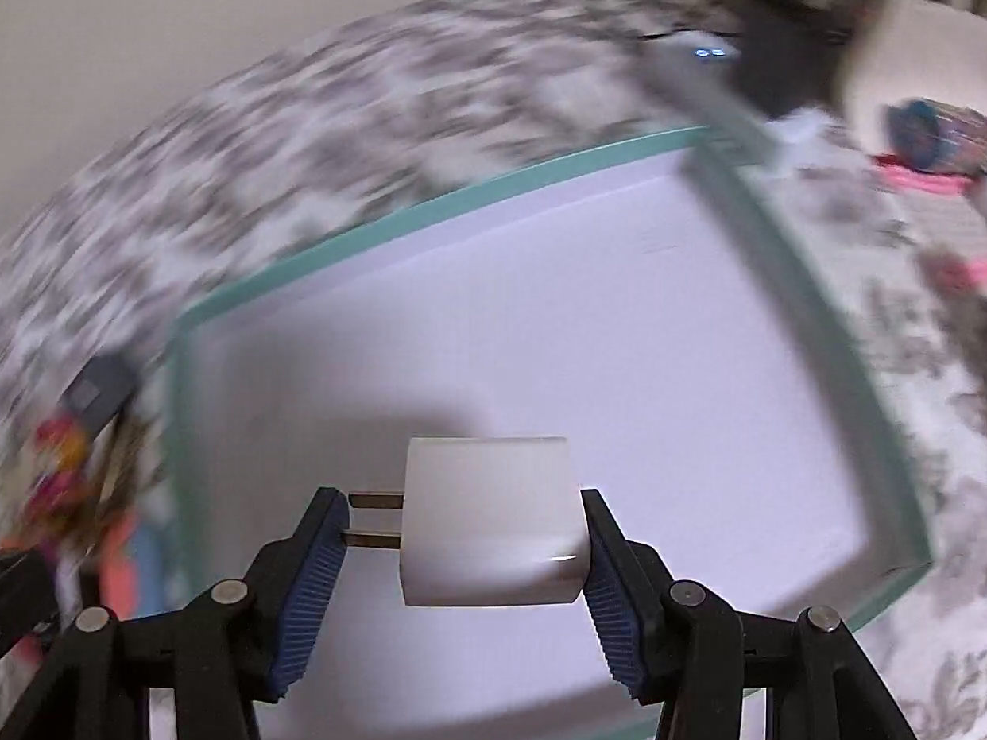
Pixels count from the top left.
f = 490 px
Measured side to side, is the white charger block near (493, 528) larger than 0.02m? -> Yes.
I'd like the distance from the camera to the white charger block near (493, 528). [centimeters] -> That's 9.9cm.
